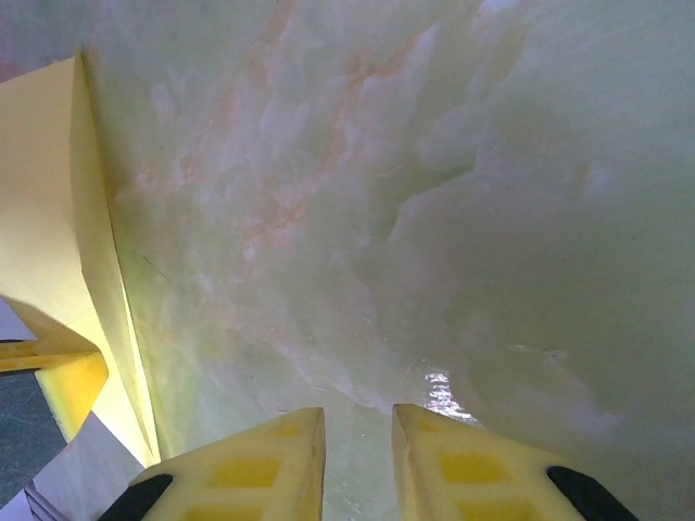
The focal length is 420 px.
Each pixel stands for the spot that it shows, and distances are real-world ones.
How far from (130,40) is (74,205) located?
0.081 meters

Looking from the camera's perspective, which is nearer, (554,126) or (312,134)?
(554,126)

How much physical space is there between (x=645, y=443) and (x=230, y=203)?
0.122 m

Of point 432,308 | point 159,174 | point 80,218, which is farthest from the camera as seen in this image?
point 80,218

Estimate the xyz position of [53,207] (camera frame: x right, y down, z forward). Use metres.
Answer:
(-0.136, -0.024, 0.192)

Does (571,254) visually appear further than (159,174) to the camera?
No

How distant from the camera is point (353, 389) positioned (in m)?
0.119

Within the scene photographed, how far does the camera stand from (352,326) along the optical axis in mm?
114

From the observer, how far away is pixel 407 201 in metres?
0.094

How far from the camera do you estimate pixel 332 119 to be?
0.103m

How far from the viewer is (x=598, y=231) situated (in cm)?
7.2

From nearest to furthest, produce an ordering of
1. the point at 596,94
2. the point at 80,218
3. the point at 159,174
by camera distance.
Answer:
the point at 596,94
the point at 159,174
the point at 80,218

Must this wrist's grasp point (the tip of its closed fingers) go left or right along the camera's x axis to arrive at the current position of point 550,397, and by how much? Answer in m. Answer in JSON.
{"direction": "right", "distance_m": 0.038}

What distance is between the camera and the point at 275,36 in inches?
4.28

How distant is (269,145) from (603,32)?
0.082 meters

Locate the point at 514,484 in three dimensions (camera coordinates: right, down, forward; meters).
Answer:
(0.023, 0.032, 0.060)

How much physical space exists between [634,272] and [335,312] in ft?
0.234

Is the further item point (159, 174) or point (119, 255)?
point (119, 255)

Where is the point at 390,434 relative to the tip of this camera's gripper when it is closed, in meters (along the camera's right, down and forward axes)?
(0.009, 0.011, 0.021)

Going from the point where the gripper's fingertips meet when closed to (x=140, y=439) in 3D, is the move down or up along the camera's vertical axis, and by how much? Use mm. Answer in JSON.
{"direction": "down", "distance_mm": 57}

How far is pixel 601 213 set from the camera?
71mm

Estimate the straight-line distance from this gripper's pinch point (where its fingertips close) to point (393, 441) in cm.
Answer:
1.5

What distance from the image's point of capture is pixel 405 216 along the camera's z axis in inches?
3.77

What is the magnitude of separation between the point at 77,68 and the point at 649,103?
0.218 metres

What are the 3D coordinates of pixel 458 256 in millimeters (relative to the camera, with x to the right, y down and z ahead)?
(23, -1, 90)

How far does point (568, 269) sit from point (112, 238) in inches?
7.93

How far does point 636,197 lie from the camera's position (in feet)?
0.220
